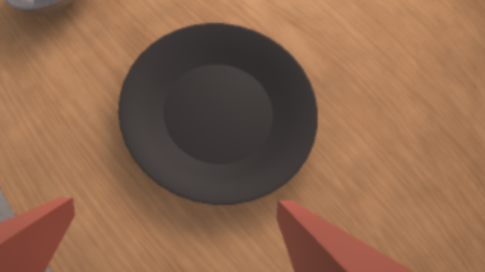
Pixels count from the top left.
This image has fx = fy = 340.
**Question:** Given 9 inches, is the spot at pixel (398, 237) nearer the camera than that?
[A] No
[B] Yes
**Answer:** A

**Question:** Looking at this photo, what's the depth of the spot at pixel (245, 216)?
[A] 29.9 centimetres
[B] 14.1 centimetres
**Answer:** A

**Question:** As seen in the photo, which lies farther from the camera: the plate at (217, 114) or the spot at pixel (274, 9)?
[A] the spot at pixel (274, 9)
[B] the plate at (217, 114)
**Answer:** A

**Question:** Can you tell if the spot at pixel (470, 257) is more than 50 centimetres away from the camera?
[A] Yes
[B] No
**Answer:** B

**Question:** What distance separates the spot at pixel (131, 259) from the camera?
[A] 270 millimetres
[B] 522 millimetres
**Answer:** A

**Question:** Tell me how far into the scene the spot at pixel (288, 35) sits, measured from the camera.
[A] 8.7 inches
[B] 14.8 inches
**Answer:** B

